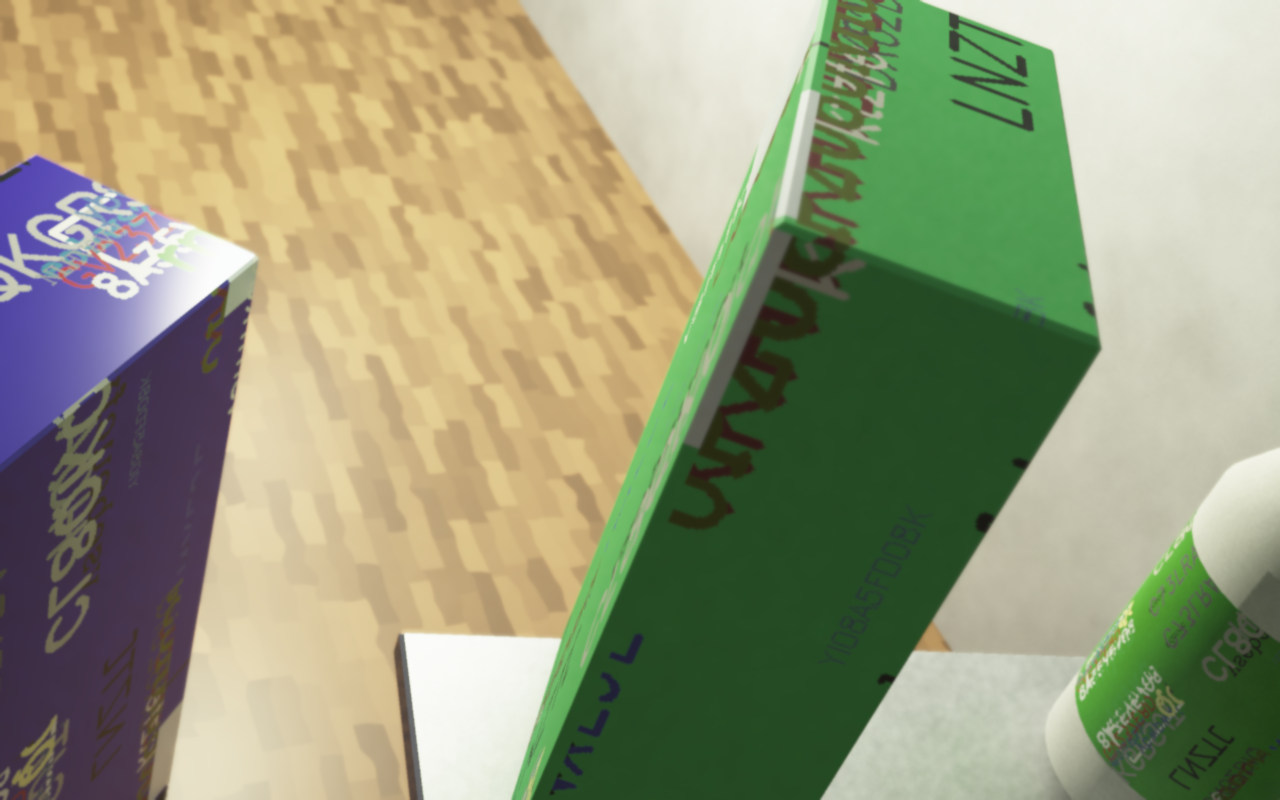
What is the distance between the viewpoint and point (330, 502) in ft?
1.847

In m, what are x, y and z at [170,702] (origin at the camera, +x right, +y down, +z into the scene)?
(-0.135, 0.087, 0.412)

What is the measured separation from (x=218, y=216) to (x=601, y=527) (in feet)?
0.817

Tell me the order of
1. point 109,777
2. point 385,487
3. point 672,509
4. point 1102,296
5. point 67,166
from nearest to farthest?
point 672,509 → point 109,777 → point 1102,296 → point 385,487 → point 67,166

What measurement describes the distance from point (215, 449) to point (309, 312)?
302mm

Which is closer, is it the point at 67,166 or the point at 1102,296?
the point at 1102,296

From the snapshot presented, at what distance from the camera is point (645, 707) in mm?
200

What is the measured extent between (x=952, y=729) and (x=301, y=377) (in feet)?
1.204

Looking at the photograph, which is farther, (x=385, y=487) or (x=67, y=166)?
(x=67, y=166)

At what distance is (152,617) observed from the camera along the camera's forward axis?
1.202 feet

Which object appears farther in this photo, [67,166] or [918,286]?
[67,166]

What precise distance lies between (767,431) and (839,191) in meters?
0.029

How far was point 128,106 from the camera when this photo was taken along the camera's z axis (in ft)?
2.418

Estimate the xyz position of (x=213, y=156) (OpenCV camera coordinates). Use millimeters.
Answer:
(-215, -123, 725)

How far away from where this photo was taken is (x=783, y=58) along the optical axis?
2.313 feet

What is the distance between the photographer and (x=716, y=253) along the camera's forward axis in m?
0.251

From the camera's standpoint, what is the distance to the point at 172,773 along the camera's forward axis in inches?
17.76

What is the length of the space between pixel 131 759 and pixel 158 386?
145 mm

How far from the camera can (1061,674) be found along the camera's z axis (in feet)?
1.175

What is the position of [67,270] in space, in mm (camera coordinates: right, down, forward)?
(-121, -27, 304)

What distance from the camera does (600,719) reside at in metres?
0.203

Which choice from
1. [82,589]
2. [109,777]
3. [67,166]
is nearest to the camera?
[82,589]

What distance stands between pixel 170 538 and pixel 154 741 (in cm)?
9.1
